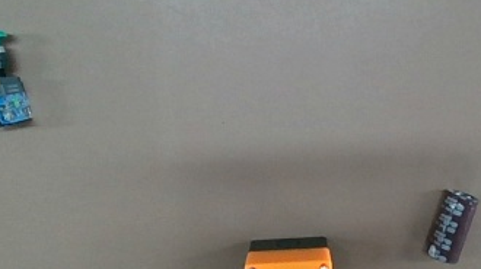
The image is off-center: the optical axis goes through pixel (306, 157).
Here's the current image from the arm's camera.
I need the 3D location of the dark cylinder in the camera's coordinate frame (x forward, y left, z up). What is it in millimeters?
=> [496, -128, -60]
